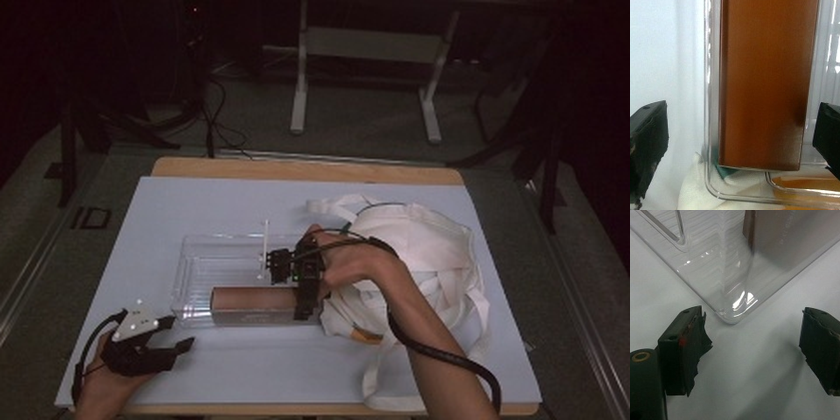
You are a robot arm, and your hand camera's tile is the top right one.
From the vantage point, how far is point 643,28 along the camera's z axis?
0.168 meters

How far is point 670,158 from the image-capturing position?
0.194 m

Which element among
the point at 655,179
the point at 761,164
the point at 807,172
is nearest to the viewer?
the point at 761,164

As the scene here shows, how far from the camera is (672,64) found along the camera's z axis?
17.4 centimetres

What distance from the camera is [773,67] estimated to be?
0.406 ft

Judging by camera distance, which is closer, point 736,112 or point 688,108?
point 736,112

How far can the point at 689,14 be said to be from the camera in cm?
16.5

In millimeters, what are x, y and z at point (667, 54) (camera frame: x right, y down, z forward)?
(-58, -43, 172)

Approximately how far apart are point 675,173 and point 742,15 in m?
0.156

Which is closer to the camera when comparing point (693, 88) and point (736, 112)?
point (736, 112)

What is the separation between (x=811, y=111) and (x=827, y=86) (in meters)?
0.023

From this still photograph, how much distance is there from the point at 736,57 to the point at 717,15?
6.1 cm

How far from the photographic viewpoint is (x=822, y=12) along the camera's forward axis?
16.2 centimetres

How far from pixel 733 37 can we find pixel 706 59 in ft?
0.185

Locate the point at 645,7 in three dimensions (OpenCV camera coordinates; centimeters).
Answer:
(-7.4, -8.0, 16.5)

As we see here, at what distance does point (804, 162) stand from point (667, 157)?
0.125m

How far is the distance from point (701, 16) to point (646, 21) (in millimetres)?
47

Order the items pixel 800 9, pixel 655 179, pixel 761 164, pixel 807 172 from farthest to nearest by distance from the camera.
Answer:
pixel 655 179 → pixel 807 172 → pixel 761 164 → pixel 800 9

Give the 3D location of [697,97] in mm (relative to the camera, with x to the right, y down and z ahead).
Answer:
(-33, -7, 180)

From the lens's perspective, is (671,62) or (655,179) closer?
(671,62)

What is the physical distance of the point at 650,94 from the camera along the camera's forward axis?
0.181 m

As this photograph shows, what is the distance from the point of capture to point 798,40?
0.119 meters

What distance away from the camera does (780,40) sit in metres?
0.120
